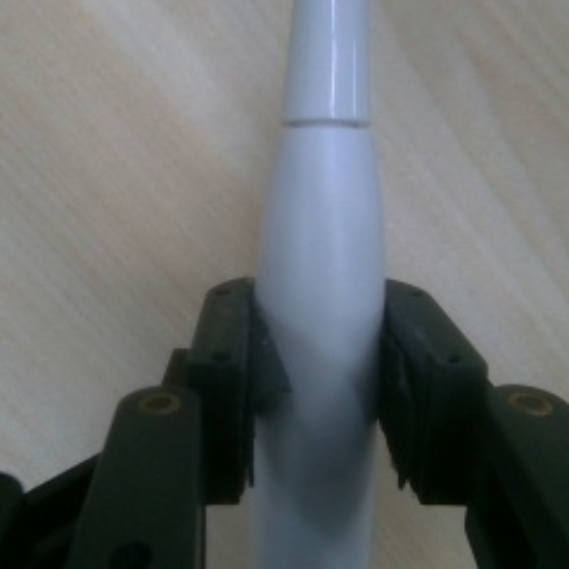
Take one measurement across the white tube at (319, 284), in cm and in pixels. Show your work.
True size ≈ 2.1 cm
Edge pixels: (257, 283), (382, 285)
Size in the image = √((382 - 257)² + (285 - 283)²) = 125 px
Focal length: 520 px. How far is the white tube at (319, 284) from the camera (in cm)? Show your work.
Depth = focal length · true size / size in the image = 520 · 2.1 / 125 = 8.7 cm
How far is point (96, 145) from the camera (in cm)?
12.2
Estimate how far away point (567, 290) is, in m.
0.131
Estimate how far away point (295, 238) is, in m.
0.084
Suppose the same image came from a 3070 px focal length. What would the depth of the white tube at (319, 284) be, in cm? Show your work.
Depth = focal length · true size / size in the image = 3070 · 2.1 / 125 = 51.6 cm
